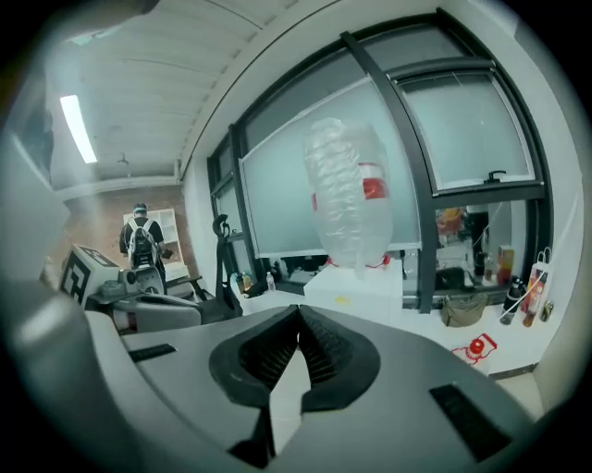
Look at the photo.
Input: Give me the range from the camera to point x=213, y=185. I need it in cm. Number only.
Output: 216.3
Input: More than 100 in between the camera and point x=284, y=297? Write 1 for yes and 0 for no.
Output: 0
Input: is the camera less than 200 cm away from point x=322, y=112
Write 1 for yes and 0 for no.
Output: 1
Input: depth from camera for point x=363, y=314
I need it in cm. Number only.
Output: 33.0
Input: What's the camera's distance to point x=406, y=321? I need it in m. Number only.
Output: 0.649
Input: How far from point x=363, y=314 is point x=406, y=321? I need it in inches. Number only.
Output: 25.7
